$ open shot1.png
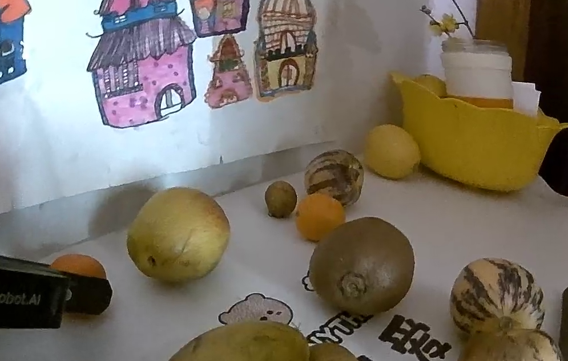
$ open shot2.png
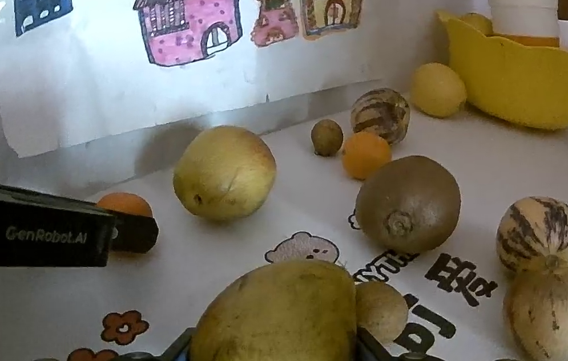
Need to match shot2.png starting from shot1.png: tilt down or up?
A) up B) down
B
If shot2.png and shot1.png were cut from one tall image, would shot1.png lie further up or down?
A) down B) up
B
